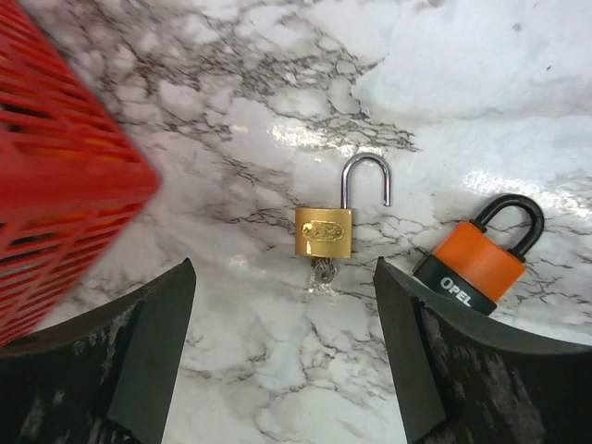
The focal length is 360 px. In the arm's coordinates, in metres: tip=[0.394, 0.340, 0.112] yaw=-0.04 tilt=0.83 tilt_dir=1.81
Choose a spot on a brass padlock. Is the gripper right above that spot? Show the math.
Brass padlock: pixel (324, 228)
Going straight down, the gripper lands at: (327, 244)
Offset right in the image ~ -0.002 m
Offset up in the image ~ 0.010 m
Image right, in the arm's axes = (cos(yaw), sin(yaw)) = (cos(-0.04), sin(-0.04)) = (0.999, -0.040)
Image up, in the arm's axes = (-sin(yaw), cos(yaw)) = (0.040, 0.999)
Move = offset right * image right + offset up * image up = -0.002 * (0.999, -0.040) + 0.010 * (0.040, 0.999) = (-0.002, 0.010) m
New position = tip + move = (0.394, 0.340) + (-0.002, 0.010) = (0.392, 0.350) m
Distance to move = sqrt((-0.002)**2 + 0.010**2) = 0.010 m
Lined up (within 0.02 m)? 0.010 < 0.02, so yes
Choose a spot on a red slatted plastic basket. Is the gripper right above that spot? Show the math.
Red slatted plastic basket: pixel (75, 180)
Going straight down, the gripper lands at: (327, 244)
Offset right in the image ~ -0.113 m
Offset up in the image ~ 0.040 m
Image right, in the arm's axes = (cos(yaw), sin(yaw)) = (cos(-0.04), sin(-0.04)) = (0.999, -0.040)
Image up, in the arm's axes = (-sin(yaw), cos(yaw)) = (0.040, 0.999)
Move = offset right * image right + offset up * image up = -0.113 * (0.999, -0.040) + 0.040 * (0.040, 0.999) = (-0.111, 0.044) m
New position = tip + move = (0.394, 0.340) + (-0.111, 0.044) = (0.283, 0.384) m
Distance to move = sqrt((-0.111)**2 + 0.044**2) = 0.119 m
Lined up (within 0.02 m)? 0.119 >= 0.02, so no
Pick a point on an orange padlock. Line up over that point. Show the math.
Orange padlock: pixel (469, 268)
Going straight down, the gripper lands at: (327, 244)
Offset right in the image ~ 0.081 m
Offset up in the image ~ -0.010 m
Image right, in the arm's axes = (cos(yaw), sin(yaw)) = (cos(-0.04), sin(-0.04)) = (0.999, -0.040)
Image up, in the arm's axes = (-sin(yaw), cos(yaw)) = (0.040, 0.999)
Move = offset right * image right + offset up * image up = 0.081 * (0.999, -0.040) + (-0.010) * (0.040, 0.999) = (0.081, -0.013) m
New position = tip + move = (0.394, 0.340) + (0.081, -0.013) = (0.475, 0.327) m
Distance to move = sqrt(0.081**2 + (-0.013)**2) = 0.082 m
Lined up before the move (within 0.02 m)? 0.082 >= 0.02, so no
